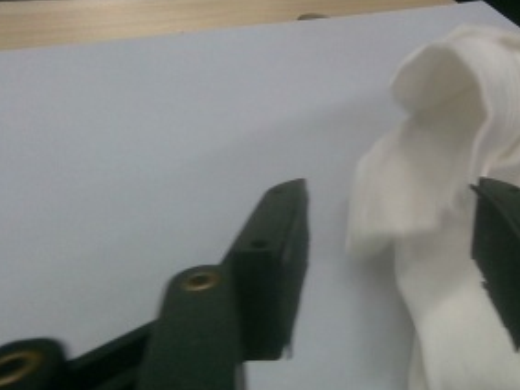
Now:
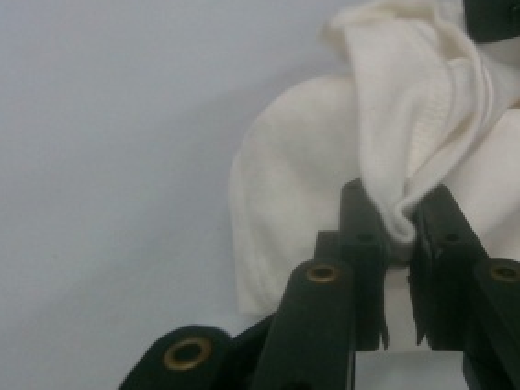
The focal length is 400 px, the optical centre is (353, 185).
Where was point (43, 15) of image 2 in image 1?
[175, 82]
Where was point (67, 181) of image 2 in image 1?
[186, 218]
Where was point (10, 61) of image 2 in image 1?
[149, 117]
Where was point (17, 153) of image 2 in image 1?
[150, 191]
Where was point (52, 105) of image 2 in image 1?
[178, 155]
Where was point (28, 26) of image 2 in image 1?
[164, 90]
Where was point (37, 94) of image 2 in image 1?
[167, 145]
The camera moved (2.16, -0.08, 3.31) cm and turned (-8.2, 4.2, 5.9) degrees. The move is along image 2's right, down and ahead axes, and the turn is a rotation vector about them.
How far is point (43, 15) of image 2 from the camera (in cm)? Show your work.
In image 1: (175, 82)
Lens distortion: small
Corrected for the turn = (175, 82) rotated by (8.2, -4.2, -5.9) degrees = (115, 35)
Disparity in x = 115 - 43 = 72 px
Pixels from centre = 115 - 353 = -238 px
Depth = (focal length * move right - pixels from centre * move ahead) / disparity = (400 * 2.16 - (-238) * 3.31) / 72 = (864 - (-787.78)) / 72 = 1651.78 / 72 = 22.9 cm
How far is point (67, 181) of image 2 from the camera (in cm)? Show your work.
In image 1: (186, 218)
Lens distortion: small
Corrected for the turn = (186, 218) rotated by (8.2, -4.2, -5.9) degrees = (153, 180)
Disparity in x = 153 - 67 = 86 px
Pixels from centre = 153 - 353 = -200 px
Depth = (focal length * move right - pixels from centre * move ahead) / disparity = (400 * 2.16 - (-200) * 3.31) / 86 = (864 - (-662)) / 86 = 1526 / 86 = 17.7 cm
